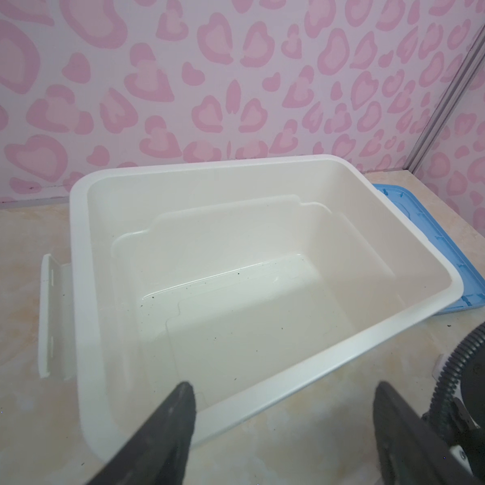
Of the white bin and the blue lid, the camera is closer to the white bin.
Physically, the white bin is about 35 cm in length.
